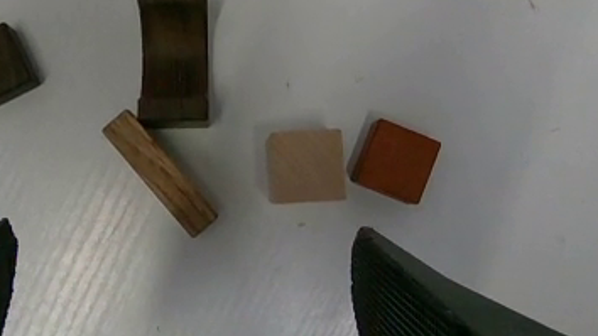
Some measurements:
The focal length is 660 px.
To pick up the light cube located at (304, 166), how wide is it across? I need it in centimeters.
roughly 3.2 cm
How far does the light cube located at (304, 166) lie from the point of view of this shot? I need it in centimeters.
roughly 27.6 cm
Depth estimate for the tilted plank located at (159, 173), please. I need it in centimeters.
roughly 27.5 cm
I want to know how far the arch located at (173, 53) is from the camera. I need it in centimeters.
roughly 29.3 cm
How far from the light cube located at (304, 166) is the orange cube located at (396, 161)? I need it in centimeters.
roughly 4.5 cm
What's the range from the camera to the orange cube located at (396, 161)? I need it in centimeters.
roughly 29.0 cm
